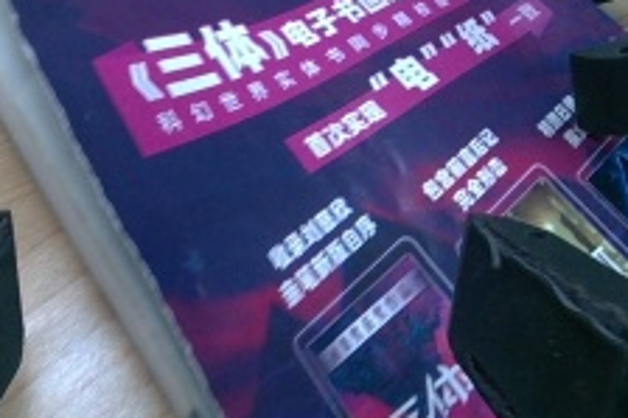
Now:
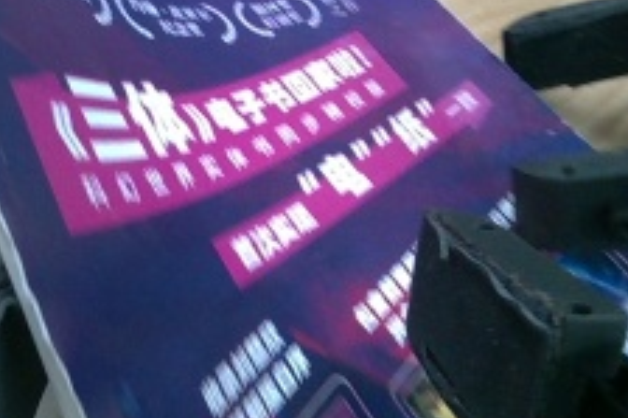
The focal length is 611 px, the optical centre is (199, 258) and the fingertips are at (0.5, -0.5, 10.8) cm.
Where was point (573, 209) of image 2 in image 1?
out of view
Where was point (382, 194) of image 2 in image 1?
[449, 88]
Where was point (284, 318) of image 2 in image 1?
[353, 193]
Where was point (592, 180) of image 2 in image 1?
out of view
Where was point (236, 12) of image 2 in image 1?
out of view
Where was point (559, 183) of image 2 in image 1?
[616, 61]
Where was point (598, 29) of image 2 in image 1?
out of view
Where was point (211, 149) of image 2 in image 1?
[285, 64]
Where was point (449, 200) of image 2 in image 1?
[514, 96]
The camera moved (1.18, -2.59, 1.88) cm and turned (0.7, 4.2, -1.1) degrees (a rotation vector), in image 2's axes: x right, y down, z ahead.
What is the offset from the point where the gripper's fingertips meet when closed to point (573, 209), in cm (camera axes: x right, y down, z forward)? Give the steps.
Match in image 1: out of view, so can't triangulate
Depth ≈ 13.1 cm
Right of the camera = (x - centre x) · depth / focal length = (573 - 199) · 13.1 / 611 = 8.0 cm
Down from the camera = (y - centre y) · depth / focal length = (209 - 258) · 13.1 / 611 = -1.1 cm
Offset = (right, down, depth) - fingertips = (8.0, -1.1, 13.1) - (0.5, -0.5, 10.8) = (7.5, -0.6, 2.3) cm
Between the fingers? no
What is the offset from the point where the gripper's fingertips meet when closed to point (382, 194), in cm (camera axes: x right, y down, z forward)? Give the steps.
Match in image 1: (449, 88)
Lens distortion: small
With the camera's turn undone = (449, 88) rotated by (-0.7, -4.2, 1.1) degrees = (400, 105)
Parallax in y = 105 - 194 = -89 px
Pixels from centre = 105 - 258 = -153 px
Depth = (focal length · move down - pixels from centre · move ahead) / parallax = (611 · (-2.59) - (-153) · 1.88) / (-89) = (-1582.49 - (-287.64)) / (-89) = -1294.85 / (-89) = 14.5 cm
Right of the camera = (x - centre x) · depth / focal length = (382 - 199) · 14.5 / 611 = 4.3 cm
Down from the camera = (y - centre y) · depth / focal length = (194 - 258) · 14.5 / 611 = -1.5 cm
Offset = (right, down, depth) - fingertips = (4.3, -1.5, 14.5) - (0.5, -0.5, 10.8) = (3.8, -1.0, 3.7) cm
Between the fingers? no
